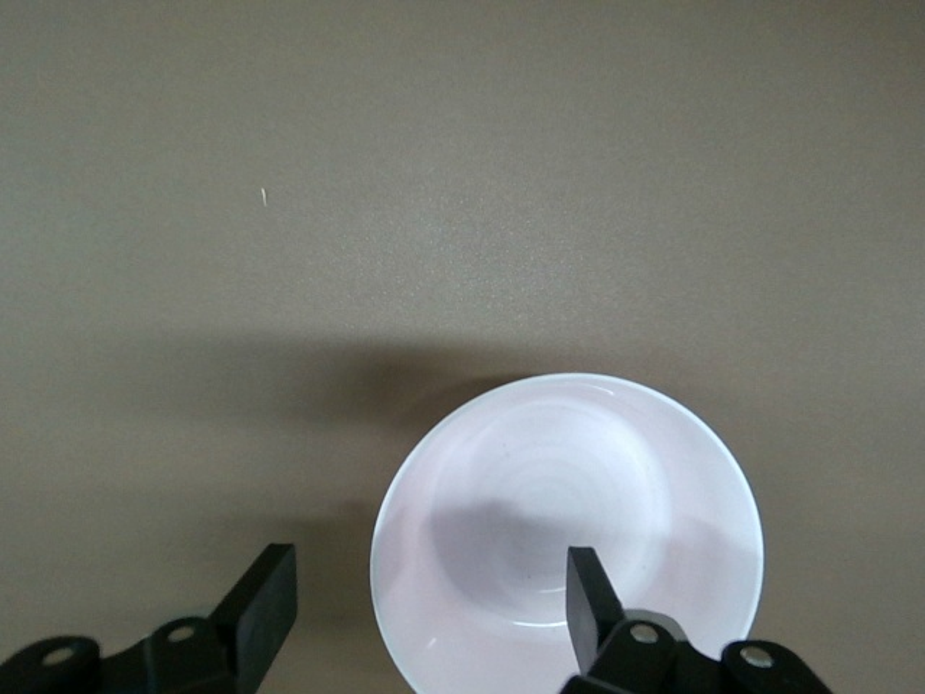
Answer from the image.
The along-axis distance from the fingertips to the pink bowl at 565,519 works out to 4.7cm.
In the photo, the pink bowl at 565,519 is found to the right of the gripper.
